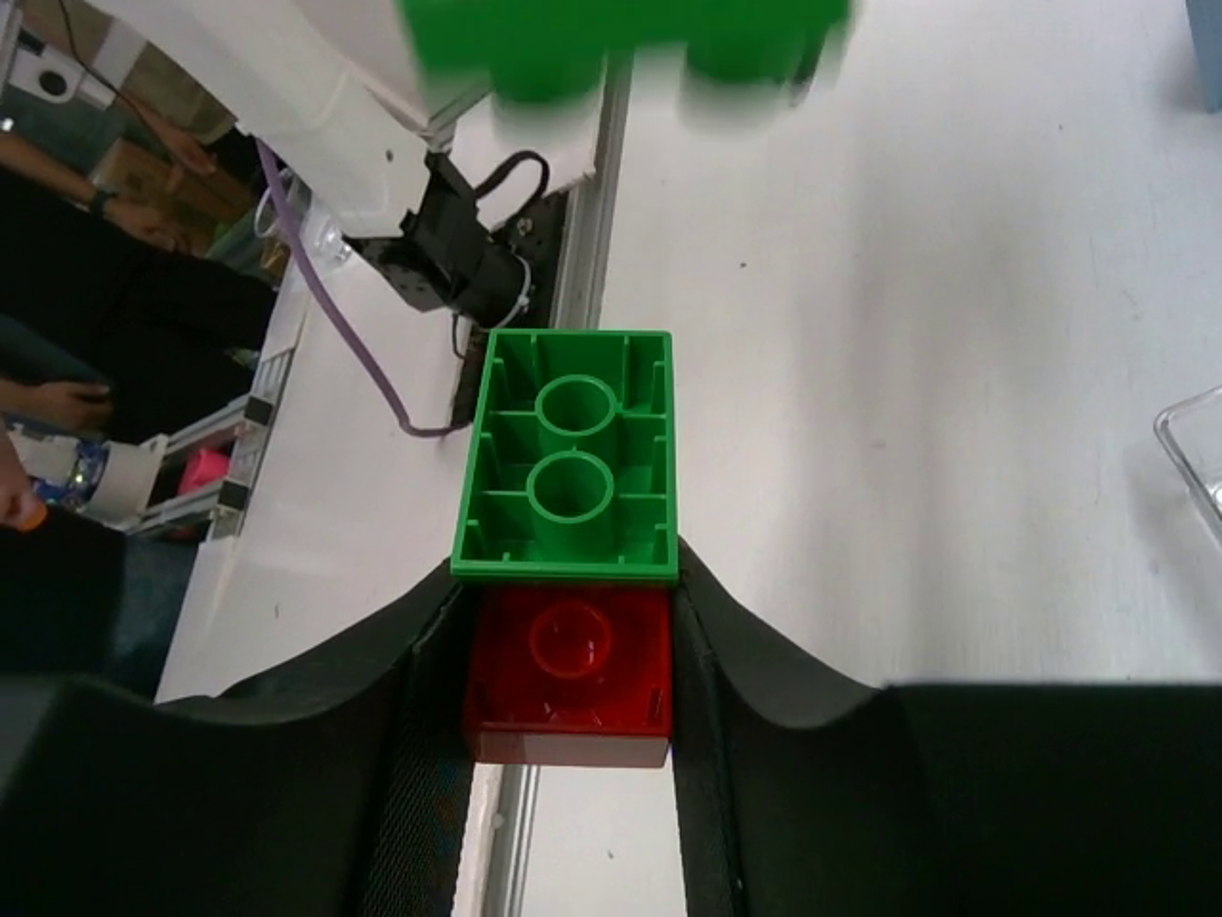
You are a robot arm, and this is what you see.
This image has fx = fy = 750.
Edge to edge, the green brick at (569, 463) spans 3.2 cm.
